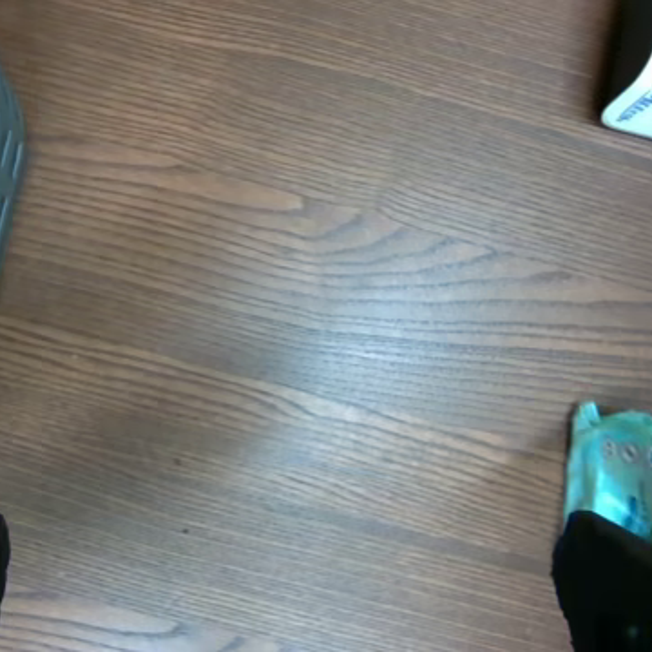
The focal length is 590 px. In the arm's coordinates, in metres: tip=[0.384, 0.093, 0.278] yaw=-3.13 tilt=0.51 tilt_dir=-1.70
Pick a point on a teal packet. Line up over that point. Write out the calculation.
Teal packet: pixel (632, 455)
Spot straight below the gripper: (239, 401)
Offset right in the picture ≈ 0.250 m
Offset up in the picture ≈ -0.033 m
Picture right, in the arm's axes = (cos(yaw), sin(yaw)) = (cos(-3.13), sin(-3.13)) = (-1.000, -0.012)
Picture up, in the arm's axes = (-sin(yaw), cos(yaw)) = (0.012, -1.000)
Move = offset right × picture right + offset up × picture up = 0.250 × (-1.000, -0.012) + (-0.033) × (0.012, -1.000) = (-0.250, 0.030) m
New position = tip + move = (0.384, 0.093) + (-0.250, 0.030) = (0.134, 0.123) m
Distance to move = √((-0.250)² + 0.030²) = 0.252 m
Lined up before moving (within 0.02 m)? 0.252 ≥ 0.02, so no
